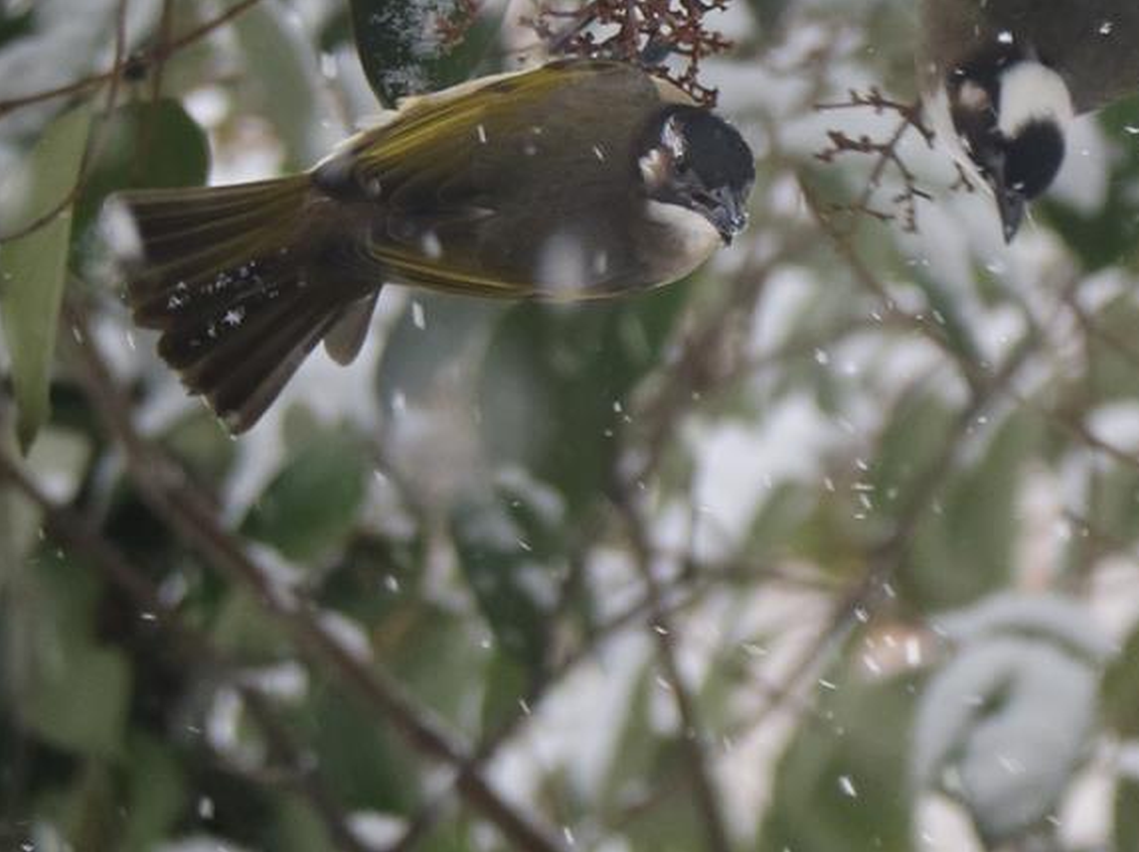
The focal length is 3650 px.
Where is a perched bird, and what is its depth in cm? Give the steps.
Position in the image: (440, 219)
Endpoints: (134, 310), (738, 140)
Apparent size = √((738 − 134)² + (310 − 140)²) = 627 px
Real size ≈ 17.6 cm
Depth = focal length × real size ÷ apparent size = 3650 × 17.6 ÷ 627 = 102.5 cm
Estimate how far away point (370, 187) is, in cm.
102.1
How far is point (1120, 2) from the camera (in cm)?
105.9
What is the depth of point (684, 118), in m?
1.01
